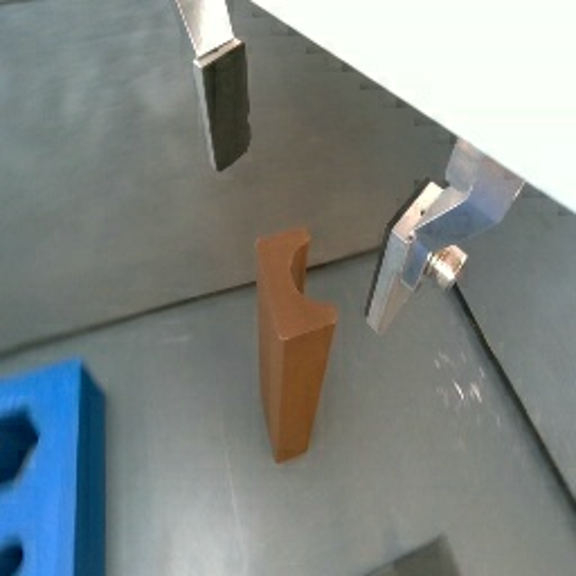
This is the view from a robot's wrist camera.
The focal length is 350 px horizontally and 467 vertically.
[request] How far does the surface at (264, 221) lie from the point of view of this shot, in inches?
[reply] Around 13.5 inches.
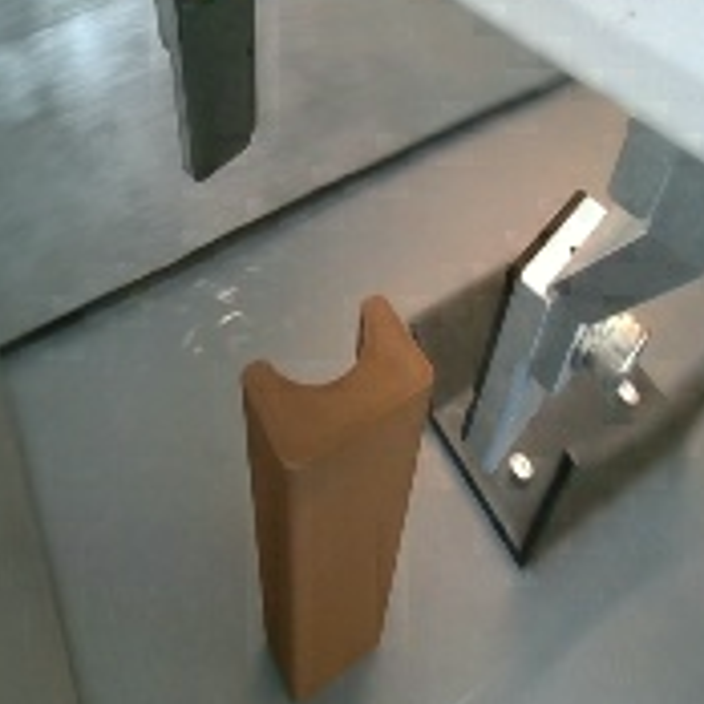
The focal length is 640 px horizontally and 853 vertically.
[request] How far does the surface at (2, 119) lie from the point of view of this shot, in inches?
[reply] Around 13.7 inches.
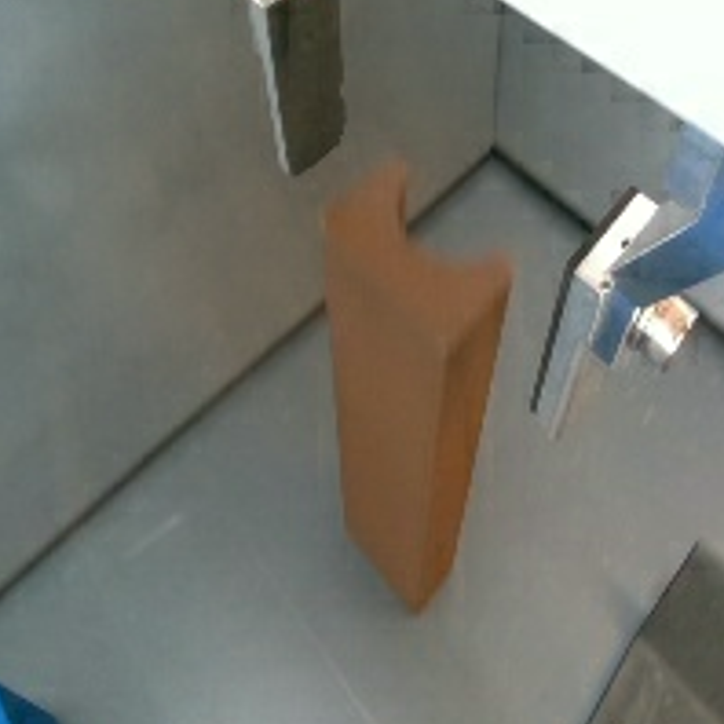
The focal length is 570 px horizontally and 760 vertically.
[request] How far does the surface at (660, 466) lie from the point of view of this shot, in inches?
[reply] Around 11.3 inches.
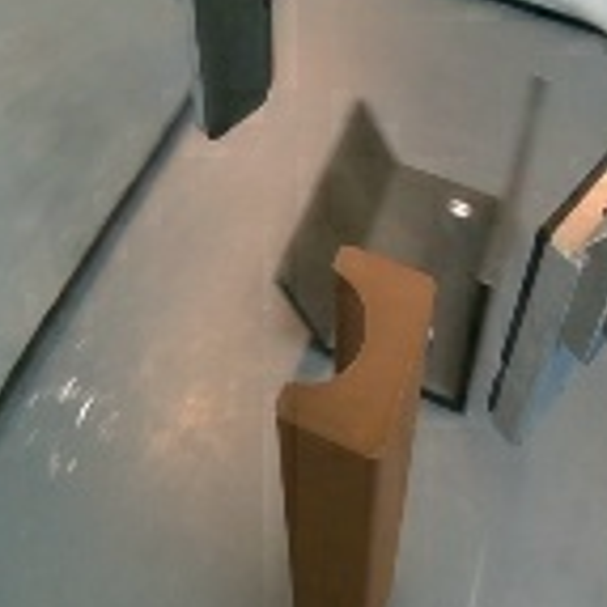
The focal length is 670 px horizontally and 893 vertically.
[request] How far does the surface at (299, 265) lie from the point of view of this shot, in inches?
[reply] Around 13.8 inches.
